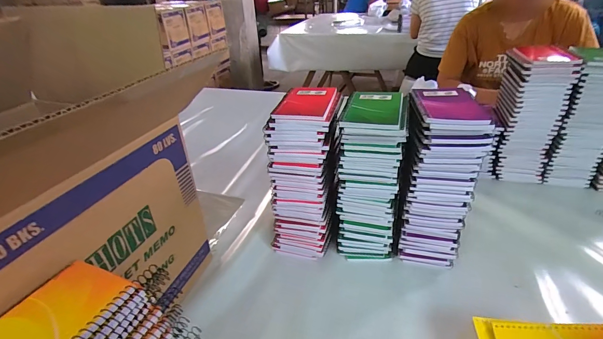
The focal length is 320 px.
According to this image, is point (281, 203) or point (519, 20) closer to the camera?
point (281, 203)

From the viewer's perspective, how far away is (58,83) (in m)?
0.522

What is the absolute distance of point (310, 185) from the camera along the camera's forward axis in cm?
52.9

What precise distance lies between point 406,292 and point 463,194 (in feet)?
0.599

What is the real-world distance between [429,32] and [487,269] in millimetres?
1908

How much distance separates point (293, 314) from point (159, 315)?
23.3 centimetres

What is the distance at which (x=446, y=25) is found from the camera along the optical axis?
198.7cm

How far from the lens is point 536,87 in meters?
0.651

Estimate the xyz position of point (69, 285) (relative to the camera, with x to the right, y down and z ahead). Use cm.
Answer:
(-23.0, 11.6, 31.9)

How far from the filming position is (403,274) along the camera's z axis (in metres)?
0.550

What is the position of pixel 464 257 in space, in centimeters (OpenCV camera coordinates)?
(29.2, 15.8, 57.7)

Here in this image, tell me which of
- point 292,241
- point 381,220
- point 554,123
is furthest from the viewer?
point 554,123

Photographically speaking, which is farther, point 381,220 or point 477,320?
point 381,220

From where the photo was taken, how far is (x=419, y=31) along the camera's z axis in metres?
2.146

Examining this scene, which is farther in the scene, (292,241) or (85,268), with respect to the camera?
(292,241)

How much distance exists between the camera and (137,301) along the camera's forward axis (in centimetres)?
29.8

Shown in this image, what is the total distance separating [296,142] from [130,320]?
31.1 cm

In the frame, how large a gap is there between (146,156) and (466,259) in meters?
0.550

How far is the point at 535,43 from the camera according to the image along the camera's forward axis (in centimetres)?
115.5

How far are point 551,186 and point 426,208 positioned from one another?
0.451 meters

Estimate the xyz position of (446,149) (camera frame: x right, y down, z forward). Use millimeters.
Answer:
(206, -29, 455)

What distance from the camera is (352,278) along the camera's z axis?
55.3cm

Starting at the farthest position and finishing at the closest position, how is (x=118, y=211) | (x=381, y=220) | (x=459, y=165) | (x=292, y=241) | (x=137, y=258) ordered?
(x=292, y=241) → (x=381, y=220) → (x=459, y=165) → (x=137, y=258) → (x=118, y=211)
